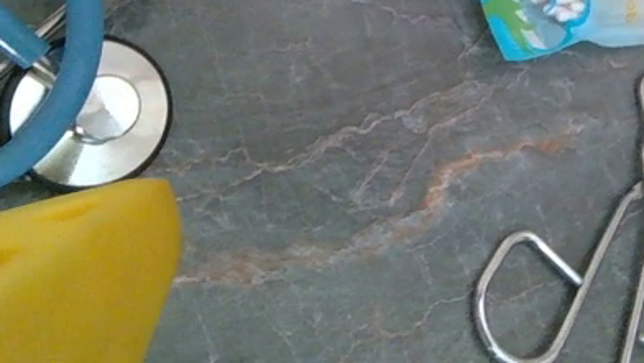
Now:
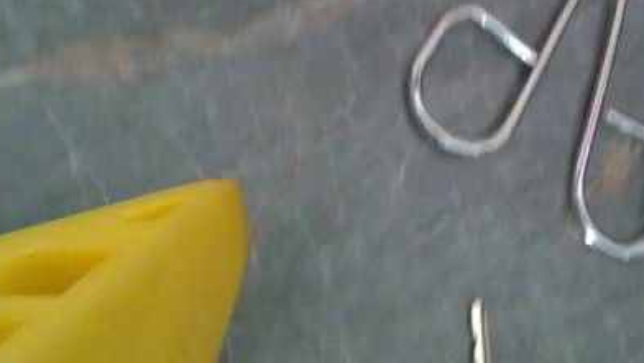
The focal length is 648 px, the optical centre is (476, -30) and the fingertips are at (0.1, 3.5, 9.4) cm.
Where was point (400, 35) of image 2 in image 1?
[468, 254]
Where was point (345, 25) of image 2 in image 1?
[425, 243]
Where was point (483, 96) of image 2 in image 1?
[535, 315]
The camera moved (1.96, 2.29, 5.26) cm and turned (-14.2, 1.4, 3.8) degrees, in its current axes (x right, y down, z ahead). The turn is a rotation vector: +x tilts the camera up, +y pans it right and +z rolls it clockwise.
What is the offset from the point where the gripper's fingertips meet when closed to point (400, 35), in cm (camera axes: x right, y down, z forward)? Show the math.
In image 1: (468, 254)
Lens distortion: small
With the camera's turn undone = (468, 254) rotated by (14.2, -1.4, -3.8) degrees = (466, 79)
Parallax in x = 466 - 400 = 66 px
Pixels from centre = 466 - 476 = -10 px
Depth = (focal length × move right - pixels from centre × move ahead) / parallax = (648 × 1.96 - (-10) × 5.26) / 66 = (1270.08 - (-52.6)) / 66 = 1322.68 / 66 = 20.0 cm
Right of the camera = (x - centre x) × depth / focal length = (400 - 476) × 20.0 / 648 = -2.3 cm
Down from the camera = (y - centre y) × depth / focal length = (35 - (-30)) × 20.0 / 648 = 2.0 cm
From the fingertips = (right, down, depth) - fingertips = (-2.3, 2.0, 20.0) - (0.1, 3.5, 9.4) = (-2.4, -1.5, 10.6) cm
Would closing now pinch that exact spot? no
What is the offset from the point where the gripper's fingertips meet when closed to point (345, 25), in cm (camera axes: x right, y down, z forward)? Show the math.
In image 1: (425, 243)
Lens distortion: small
With the camera's turn undone = (425, 243) rotated by (14.2, -1.4, -3.8) degrees = (425, 72)
Parallax in x = 425 - 345 = 80 px
Pixels from centre = 425 - 476 = -51 px
Depth = (focal length × move right - pixels from centre × move ahead) / parallax = (648 × 1.96 - (-51) × 5.26) / 80 = (1270.08 - (-268.26)) / 80 = 1538.34 / 80 = 19.2 cm
Right of the camera = (x - centre x) × depth / focal length = (345 - 476) × 19.2 / 648 = -3.9 cm
Down from the camera = (y - centre y) × depth / focal length = (25 - (-30)) × 19.2 / 648 = 1.6 cm
From the fingertips = (right, down, depth) - fingertips = (-3.9, 1.6, 19.2) - (0.1, 3.5, 9.4) = (-4.0, -1.9, 9.8) cm
Would closing now pinch that exact spot? no
